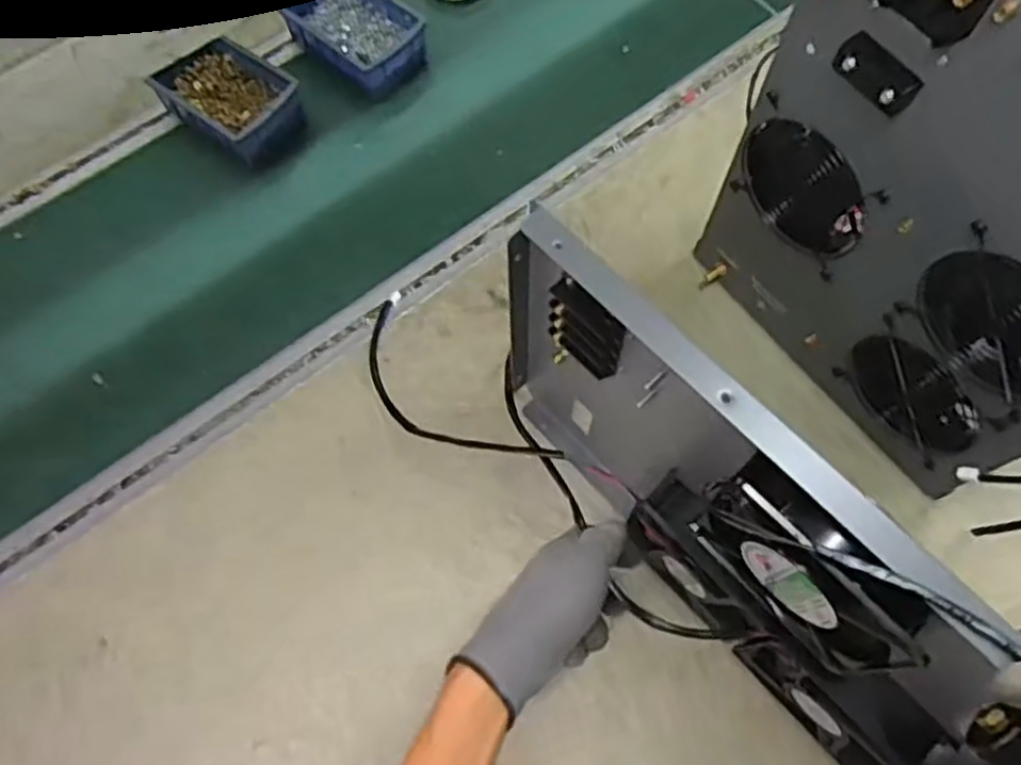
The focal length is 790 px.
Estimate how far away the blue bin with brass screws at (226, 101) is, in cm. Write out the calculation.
Edge pixels: (177, 59), (296, 139)
Physical span ≈ 15.5 cm
Apparent span = √((296 − 177)² + (139 − 59)²) = 143 px
Depth = focal length × physical span ÷ apparent span = 790 × 15.5 ÷ 143 = 85.6 cm
